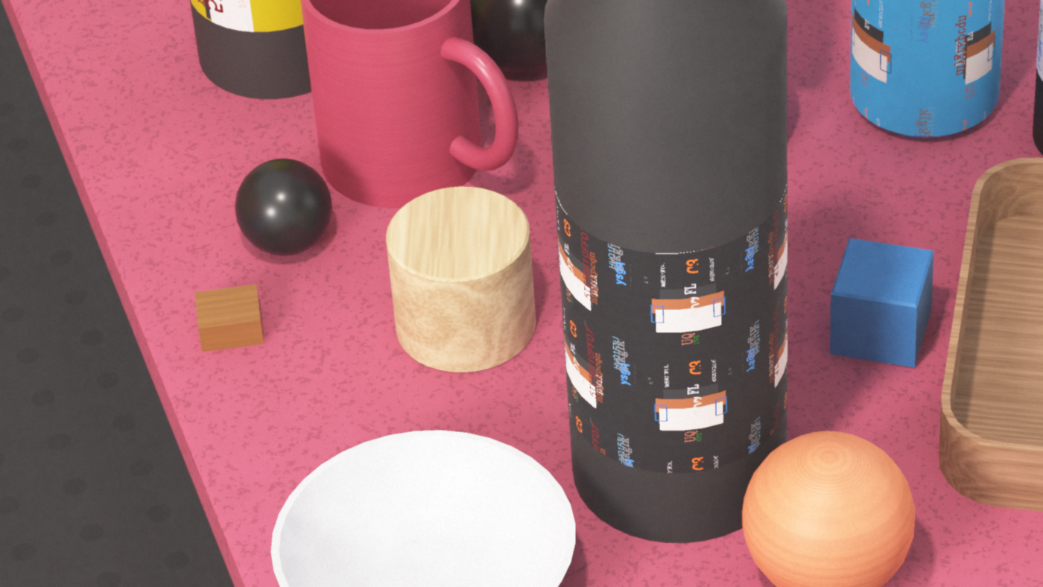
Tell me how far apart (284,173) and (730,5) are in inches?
12.96

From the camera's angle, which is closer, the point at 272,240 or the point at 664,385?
the point at 664,385

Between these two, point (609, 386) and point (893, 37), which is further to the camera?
point (893, 37)

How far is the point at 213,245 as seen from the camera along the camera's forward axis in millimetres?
1467

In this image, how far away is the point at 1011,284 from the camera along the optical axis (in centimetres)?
141.5

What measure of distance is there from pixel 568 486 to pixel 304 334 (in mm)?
149

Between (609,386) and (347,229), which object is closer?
(609,386)

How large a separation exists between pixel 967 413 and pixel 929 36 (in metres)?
0.185

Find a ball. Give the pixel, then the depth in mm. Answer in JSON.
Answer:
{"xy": [828, 513], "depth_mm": 1245}

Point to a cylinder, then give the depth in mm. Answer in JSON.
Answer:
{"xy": [461, 278], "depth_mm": 1362}

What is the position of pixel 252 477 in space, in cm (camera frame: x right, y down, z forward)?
(-11.1, 7.6, 135.8)

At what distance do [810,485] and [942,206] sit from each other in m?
0.250

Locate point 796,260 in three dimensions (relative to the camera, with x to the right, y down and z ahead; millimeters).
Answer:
(120, -14, 1439)

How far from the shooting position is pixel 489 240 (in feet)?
4.520

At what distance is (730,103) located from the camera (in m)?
1.173

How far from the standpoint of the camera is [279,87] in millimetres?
1537

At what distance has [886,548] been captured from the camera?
1253 mm

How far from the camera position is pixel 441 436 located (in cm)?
132.6

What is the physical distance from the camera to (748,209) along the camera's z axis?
47.72 inches
